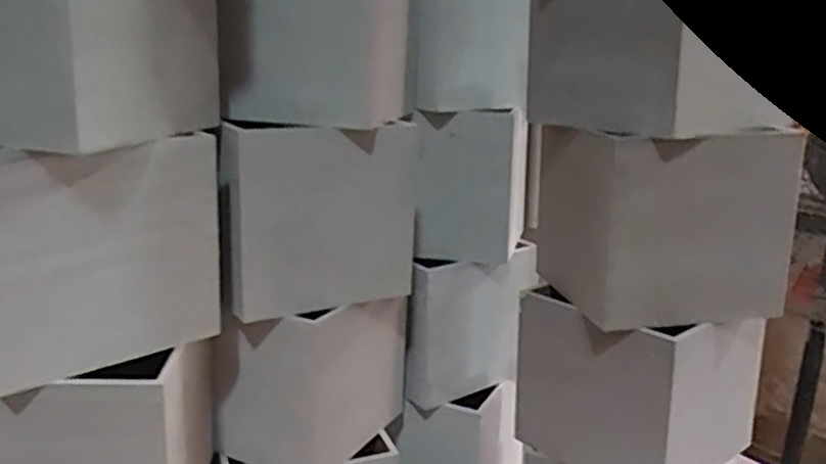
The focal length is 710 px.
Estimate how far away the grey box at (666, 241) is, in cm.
44.2
